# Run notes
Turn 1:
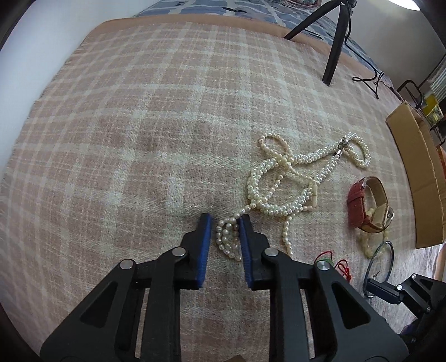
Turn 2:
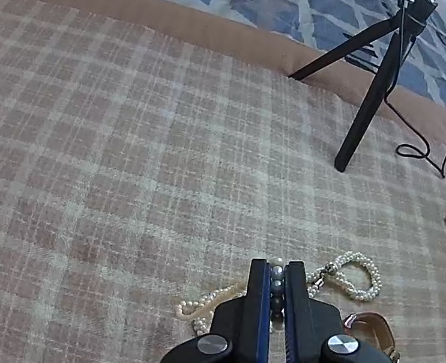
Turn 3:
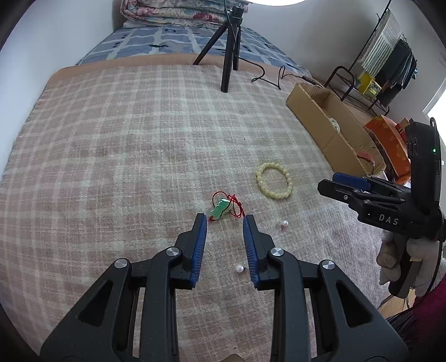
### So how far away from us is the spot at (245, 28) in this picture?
103.4 cm

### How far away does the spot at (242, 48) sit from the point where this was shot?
62.1 cm

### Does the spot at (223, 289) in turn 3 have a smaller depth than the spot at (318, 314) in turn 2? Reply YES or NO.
NO

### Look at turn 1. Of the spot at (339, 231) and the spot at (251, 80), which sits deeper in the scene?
The spot at (251, 80)

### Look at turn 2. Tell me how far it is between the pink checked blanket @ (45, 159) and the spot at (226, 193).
15.2 cm

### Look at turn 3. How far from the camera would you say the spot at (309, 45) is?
130.6 cm

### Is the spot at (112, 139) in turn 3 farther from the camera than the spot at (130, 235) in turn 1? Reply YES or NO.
YES

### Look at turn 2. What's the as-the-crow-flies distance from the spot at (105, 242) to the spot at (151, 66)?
19.7 cm

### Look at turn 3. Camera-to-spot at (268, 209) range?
21.2 cm

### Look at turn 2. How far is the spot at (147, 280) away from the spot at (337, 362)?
19.5 cm

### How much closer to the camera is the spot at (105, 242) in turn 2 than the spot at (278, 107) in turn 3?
9.7 cm

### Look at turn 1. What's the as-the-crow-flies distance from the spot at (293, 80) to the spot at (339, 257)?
20.8 cm

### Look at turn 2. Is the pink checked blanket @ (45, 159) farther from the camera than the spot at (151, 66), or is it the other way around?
The spot at (151, 66)

